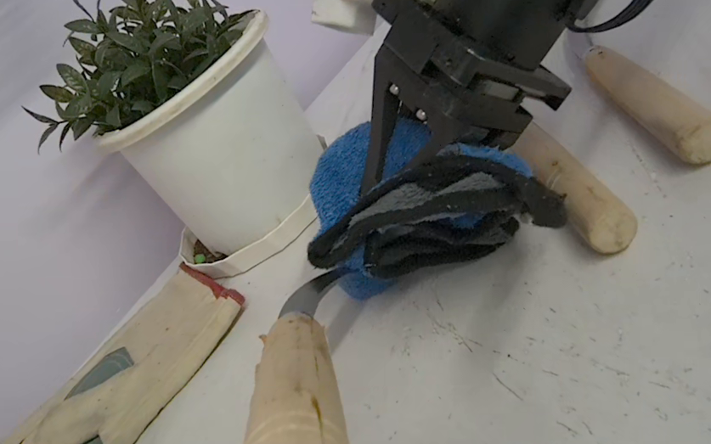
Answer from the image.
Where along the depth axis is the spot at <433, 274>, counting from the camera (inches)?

13.6 in

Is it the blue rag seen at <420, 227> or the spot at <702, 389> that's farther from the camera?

the blue rag seen at <420, 227>

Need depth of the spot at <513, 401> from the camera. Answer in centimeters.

25.8 cm

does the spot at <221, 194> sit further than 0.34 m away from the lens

yep

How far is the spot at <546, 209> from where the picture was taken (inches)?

9.9 in

